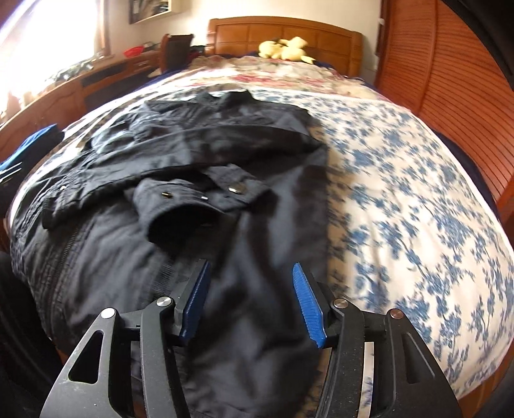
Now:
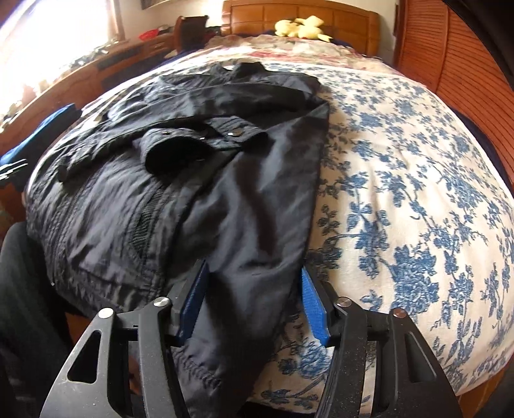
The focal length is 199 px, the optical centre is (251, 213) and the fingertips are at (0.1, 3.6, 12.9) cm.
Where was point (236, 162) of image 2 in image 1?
[246, 229]
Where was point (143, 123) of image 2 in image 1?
[133, 166]
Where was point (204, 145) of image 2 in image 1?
[210, 210]
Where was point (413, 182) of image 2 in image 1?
[407, 228]
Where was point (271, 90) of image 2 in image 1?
[269, 133]
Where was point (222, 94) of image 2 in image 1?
[219, 137]
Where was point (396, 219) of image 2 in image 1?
[395, 273]
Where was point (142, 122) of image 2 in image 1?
[132, 163]
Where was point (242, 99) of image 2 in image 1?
[240, 145]
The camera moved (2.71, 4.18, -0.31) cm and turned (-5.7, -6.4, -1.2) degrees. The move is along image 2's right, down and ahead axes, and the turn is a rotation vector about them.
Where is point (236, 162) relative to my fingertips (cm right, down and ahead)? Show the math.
Match in image 1: (246, 229)
Lens distortion: small
With the camera's turn undone = (246, 229) rotated by (5.7, 6.4, 1.2) degrees = (268, 209)
Shift in y = 209 - 162 = 47 px
Pixels from centre = 209 - 213 = -4 px
Depth = (focal length × move down - pixels from centre × move ahead) / shift = (199 × 4.18 - (-4) × (-0.31)) / 47 = (831.82 - 1.24) / 47 = 830.58 / 47 = 17.7 cm
Right of the camera = (x - centre x) × depth / focal length = (236 - 251) × 17.7 / 199 = -1.3 cm
Down from the camera = (y - centre y) × depth / focal length = (162 - 213) × 17.7 / 199 = -4.5 cm
From the fingertips = (right, down, depth) - fingertips = (-1.3, -4.5, 17.7) - (0.1, 3.6, 12.9) = (-1.4, -8.1, 4.8) cm
Is that point where the fingertips would close? no
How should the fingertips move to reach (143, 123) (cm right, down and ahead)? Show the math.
Match in image 1: (133, 166)
Lens distortion: too large to triangulate
Estimated depth ≈ 22.7 cm
Right of the camera ≈ -15.1 cm
Down from the camera ≈ -12.6 cm
From the fingertips = (right, down, depth) - fingertips = (-15.1, -12.6, 22.7) - (0.1, 3.6, 12.9) = (-15.2, -16.2, 9.8) cm
Is that point where the fingertips would close? no
